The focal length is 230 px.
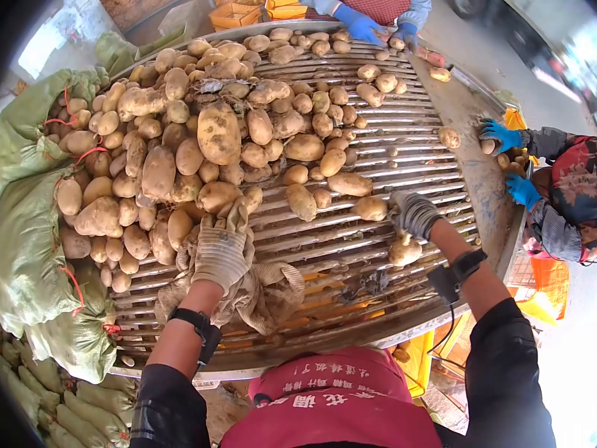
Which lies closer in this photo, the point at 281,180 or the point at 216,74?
the point at 216,74

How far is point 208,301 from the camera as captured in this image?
1.027 ft

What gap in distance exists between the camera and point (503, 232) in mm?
496

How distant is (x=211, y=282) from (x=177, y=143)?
26.4 cm

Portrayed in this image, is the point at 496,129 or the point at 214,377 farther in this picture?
the point at 496,129

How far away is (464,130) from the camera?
56.3 centimetres

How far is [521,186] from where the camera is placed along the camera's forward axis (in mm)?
440

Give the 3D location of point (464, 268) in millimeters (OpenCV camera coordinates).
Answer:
(258, 69, 285)

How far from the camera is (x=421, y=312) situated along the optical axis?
1.536 ft

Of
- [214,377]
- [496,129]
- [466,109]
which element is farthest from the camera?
[466,109]

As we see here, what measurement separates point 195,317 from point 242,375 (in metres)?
0.212

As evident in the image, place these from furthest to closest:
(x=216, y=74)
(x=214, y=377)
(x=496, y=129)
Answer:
(x=496, y=129), (x=214, y=377), (x=216, y=74)

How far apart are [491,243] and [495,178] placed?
241 mm

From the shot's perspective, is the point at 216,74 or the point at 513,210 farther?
the point at 513,210

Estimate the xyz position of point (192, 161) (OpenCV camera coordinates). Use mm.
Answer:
(-191, -111, 367)

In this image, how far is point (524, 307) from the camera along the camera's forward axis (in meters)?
0.840

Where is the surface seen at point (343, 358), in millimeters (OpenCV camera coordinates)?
(73, 233, 341)

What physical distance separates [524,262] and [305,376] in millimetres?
1614

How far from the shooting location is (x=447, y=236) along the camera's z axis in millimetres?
336

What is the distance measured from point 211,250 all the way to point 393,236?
39.3 cm

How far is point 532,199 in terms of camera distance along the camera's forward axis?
40.7cm

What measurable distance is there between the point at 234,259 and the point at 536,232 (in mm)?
807

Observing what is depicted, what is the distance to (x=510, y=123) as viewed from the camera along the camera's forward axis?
637 millimetres
